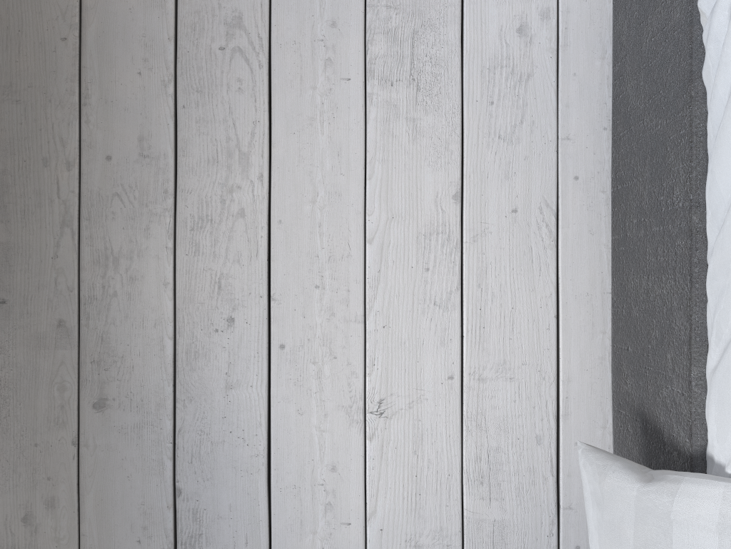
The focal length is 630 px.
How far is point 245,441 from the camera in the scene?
3.75 ft

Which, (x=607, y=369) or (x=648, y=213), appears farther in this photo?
(x=607, y=369)

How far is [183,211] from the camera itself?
1.14m

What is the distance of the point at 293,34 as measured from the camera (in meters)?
1.15

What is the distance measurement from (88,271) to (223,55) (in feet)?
1.51

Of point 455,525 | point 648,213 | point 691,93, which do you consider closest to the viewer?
point 691,93

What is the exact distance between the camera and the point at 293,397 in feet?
3.75

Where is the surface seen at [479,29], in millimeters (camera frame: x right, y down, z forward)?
(206, -439, 1146)

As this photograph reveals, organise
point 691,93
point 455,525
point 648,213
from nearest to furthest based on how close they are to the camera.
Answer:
point 691,93
point 648,213
point 455,525

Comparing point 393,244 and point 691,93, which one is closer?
point 691,93

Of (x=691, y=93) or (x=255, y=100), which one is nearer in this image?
(x=691, y=93)

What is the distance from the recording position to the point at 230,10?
1.15 m

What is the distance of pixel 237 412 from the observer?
1.14 metres

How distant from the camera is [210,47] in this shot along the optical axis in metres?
1.15

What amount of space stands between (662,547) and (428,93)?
795mm

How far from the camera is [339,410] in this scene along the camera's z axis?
3.75ft

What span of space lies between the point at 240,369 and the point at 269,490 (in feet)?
0.76

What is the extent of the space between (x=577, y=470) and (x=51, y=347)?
0.98 metres

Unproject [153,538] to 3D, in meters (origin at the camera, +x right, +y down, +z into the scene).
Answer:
(-0.38, 0.48, 1.14)

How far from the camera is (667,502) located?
752mm

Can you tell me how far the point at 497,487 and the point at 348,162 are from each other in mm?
644

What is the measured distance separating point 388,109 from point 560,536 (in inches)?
32.7

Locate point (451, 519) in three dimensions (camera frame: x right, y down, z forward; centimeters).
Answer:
(16, 44, 114)
